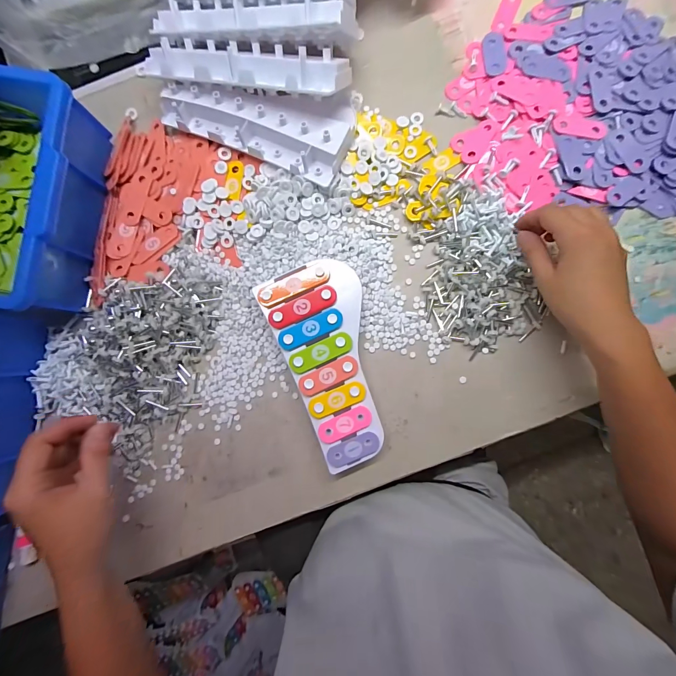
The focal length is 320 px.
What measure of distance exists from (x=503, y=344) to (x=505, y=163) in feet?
0.719

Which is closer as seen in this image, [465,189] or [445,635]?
[445,635]

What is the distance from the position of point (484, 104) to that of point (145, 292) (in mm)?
474

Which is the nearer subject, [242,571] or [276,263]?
[276,263]

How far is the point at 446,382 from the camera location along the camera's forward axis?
390mm

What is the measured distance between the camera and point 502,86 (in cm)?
40.1

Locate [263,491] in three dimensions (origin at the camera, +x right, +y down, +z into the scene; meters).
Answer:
(-0.092, 0.188, 0.399)

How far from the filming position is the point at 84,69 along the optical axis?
0.434 metres

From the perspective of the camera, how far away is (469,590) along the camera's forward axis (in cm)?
25.8

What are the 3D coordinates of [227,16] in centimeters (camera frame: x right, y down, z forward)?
(-12.1, -35.0, 35.3)

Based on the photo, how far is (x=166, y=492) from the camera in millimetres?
400

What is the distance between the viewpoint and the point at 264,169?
402 mm

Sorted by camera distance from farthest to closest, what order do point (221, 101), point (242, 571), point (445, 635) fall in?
point (242, 571)
point (221, 101)
point (445, 635)

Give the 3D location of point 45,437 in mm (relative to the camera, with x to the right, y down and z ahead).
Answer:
(-248, 85, 275)

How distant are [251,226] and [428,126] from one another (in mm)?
258

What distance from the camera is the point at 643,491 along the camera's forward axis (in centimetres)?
32.6

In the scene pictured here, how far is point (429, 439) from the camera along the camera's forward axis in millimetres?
388

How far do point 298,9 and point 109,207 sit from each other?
31.2 centimetres

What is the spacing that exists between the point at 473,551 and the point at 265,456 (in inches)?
9.49

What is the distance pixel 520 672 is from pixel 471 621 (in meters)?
0.041

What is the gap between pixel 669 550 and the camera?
31.5 cm

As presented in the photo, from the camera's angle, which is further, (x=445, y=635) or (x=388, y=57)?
(x=388, y=57)

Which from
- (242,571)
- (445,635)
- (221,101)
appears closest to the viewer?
(445,635)
